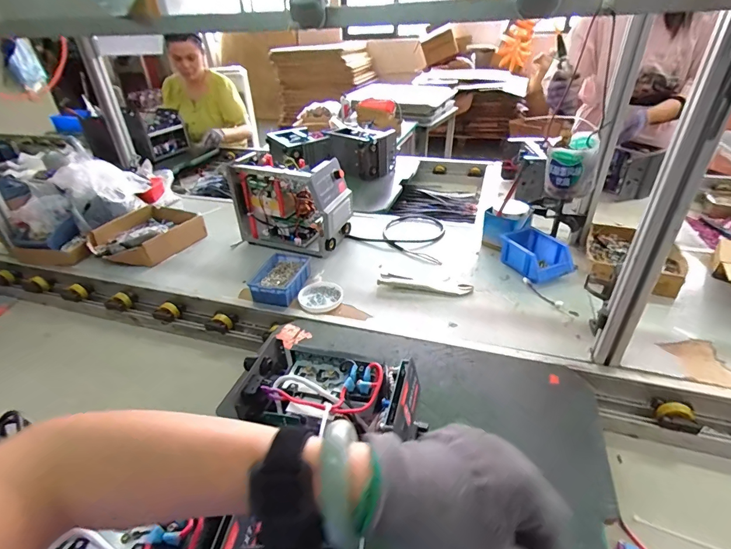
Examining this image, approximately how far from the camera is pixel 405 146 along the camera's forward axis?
2273 millimetres

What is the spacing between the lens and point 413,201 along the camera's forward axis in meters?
1.49

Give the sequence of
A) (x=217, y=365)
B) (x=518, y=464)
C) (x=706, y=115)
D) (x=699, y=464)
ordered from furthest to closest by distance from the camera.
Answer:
(x=217, y=365) → (x=699, y=464) → (x=706, y=115) → (x=518, y=464)

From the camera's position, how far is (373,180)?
154.9cm

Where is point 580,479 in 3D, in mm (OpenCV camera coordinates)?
(288, 275, 527)

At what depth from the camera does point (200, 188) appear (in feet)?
5.63

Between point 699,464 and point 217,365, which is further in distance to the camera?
point 217,365

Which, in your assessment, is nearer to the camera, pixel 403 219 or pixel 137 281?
pixel 137 281

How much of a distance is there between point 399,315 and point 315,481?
0.63 meters

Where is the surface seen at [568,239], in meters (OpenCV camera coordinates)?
(0.555, -0.096, 1.074)

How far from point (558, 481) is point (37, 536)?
1.823ft

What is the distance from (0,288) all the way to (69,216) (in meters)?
0.27

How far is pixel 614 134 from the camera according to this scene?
888 mm

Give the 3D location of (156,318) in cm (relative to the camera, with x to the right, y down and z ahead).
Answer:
(-50.7, 10.7, 95.1)

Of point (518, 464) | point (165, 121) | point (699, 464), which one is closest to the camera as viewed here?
point (518, 464)

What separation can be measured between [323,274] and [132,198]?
71.0 centimetres

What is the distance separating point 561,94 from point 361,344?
98.9cm

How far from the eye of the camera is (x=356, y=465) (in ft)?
0.74

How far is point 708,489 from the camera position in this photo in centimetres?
61.3

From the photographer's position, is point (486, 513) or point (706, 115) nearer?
point (486, 513)

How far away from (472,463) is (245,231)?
994 mm

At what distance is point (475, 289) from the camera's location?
2.969 feet

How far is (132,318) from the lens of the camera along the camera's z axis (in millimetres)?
945
